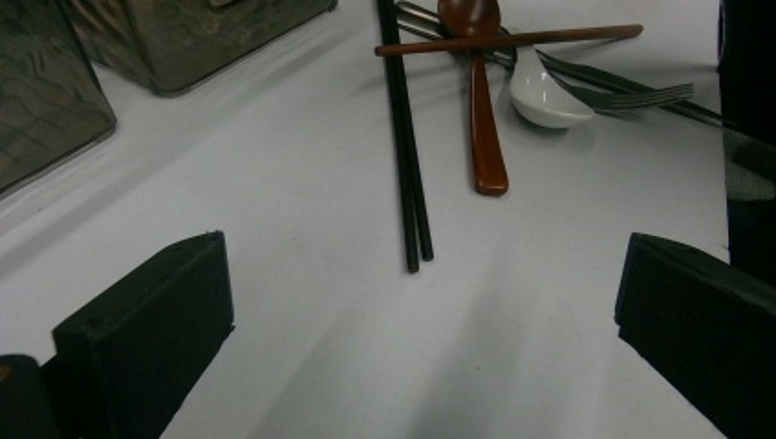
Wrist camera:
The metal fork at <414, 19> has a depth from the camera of 27.4 centimeters.
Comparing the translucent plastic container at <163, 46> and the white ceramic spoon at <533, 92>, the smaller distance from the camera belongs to the translucent plastic container.
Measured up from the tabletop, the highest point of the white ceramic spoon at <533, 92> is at 2.2 centimeters.
